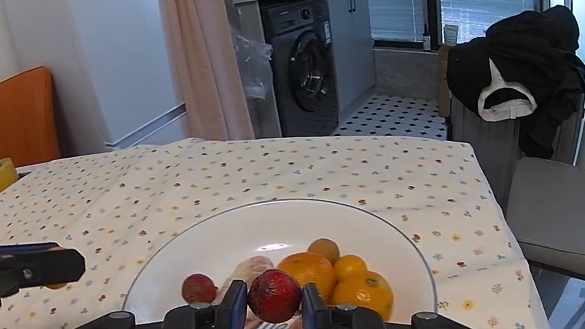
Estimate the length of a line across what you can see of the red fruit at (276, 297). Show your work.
True span ≈ 1.9 cm
Edge pixels: (253, 281), (296, 312)
Span in the image = √((296 − 253)² + (312 − 281)²) = 53 px
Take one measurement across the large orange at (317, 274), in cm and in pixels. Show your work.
True span ≈ 3.7 cm
Edge pixels: (289, 255), (334, 286)
Span in the image = √((334 − 289)² + (286 − 255)²) = 55 px
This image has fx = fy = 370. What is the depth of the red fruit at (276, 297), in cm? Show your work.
Depth = focal length × true span ÷ span in the image = 370 × 1.9 ÷ 53 = 13.3 cm
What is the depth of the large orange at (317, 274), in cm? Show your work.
Depth = focal length × true span ÷ span in the image = 370 × 3.7 ÷ 55 = 24.9 cm
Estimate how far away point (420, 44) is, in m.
2.374
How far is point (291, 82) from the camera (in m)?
1.731
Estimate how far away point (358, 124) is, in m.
2.258
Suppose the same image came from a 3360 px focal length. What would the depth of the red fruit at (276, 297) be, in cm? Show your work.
Depth = focal length × true span ÷ span in the image = 3360 × 1.9 ÷ 53 = 120.5 cm
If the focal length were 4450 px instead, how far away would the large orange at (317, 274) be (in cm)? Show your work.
Depth = focal length × true span ÷ span in the image = 4450 × 3.7 ÷ 55 = 299.4 cm
